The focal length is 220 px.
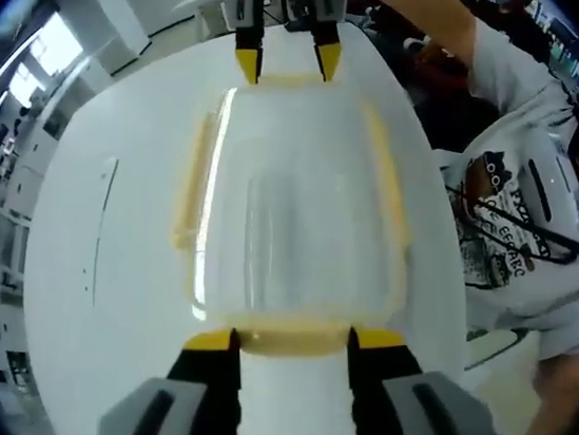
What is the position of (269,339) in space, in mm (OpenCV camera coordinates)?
(-11, 65, 107)

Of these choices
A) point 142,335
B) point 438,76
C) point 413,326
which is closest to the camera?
point 413,326

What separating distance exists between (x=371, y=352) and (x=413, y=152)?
28.5 cm

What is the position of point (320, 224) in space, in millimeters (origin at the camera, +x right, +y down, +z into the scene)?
(33, 7, 241)

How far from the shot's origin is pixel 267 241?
24.2 cm

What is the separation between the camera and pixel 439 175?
256mm

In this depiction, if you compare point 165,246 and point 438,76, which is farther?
point 438,76

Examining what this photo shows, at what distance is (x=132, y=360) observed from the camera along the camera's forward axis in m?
0.214

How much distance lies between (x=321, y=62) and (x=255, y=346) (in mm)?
225

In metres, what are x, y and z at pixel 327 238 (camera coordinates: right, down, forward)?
(0.041, 0.022, 0.235)

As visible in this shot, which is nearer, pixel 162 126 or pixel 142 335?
pixel 142 335

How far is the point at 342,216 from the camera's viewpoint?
241mm

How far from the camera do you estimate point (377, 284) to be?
0.219 metres

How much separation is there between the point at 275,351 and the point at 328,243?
5.63 inches

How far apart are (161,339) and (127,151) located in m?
0.366

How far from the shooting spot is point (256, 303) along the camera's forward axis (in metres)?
0.219

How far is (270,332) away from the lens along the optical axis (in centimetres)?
10.8

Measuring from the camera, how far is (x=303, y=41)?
0.412m

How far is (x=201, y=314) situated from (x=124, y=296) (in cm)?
14.6

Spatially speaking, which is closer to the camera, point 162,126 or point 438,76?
point 162,126

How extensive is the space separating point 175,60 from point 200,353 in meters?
0.737

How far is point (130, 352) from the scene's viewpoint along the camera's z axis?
21.9 centimetres

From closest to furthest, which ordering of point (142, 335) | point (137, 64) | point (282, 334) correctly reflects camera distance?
point (282, 334) < point (142, 335) < point (137, 64)
